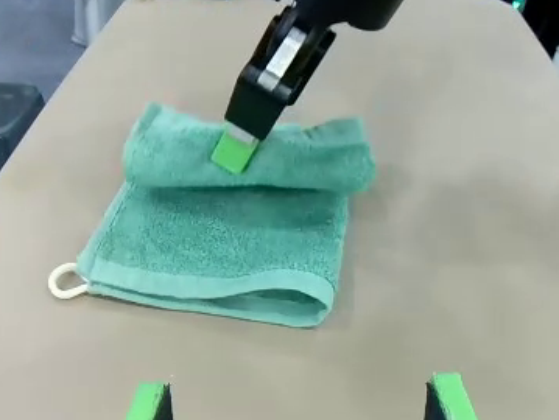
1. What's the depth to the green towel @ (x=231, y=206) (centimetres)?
43.2 cm.
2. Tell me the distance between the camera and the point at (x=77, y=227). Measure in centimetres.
40.7 cm.
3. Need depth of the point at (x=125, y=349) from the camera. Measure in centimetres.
33.4 cm.
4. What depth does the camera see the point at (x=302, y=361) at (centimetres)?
34.1 cm.
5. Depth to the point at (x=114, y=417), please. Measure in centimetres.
30.0 cm.
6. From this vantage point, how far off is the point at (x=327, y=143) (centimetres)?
39.7 cm.
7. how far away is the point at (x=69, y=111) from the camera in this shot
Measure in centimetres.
51.9 cm.
